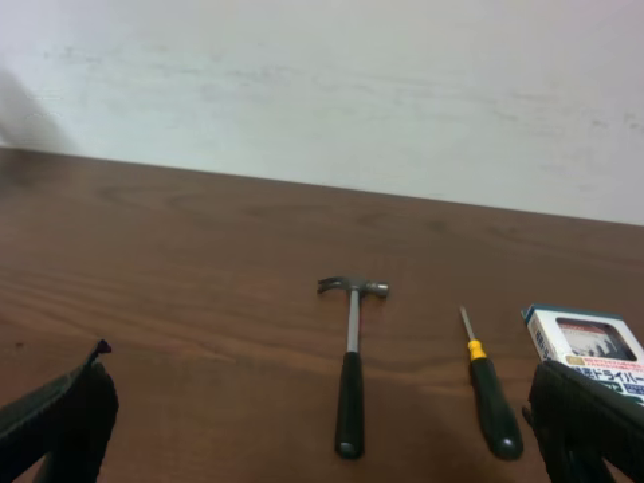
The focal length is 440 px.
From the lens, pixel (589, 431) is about 75 mm away.
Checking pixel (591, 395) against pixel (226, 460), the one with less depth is pixel (591, 395).
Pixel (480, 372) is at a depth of 323 mm.
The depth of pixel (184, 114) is 589 mm.
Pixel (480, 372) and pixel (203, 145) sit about 466 mm from each other.
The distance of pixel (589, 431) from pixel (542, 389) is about 17 mm.
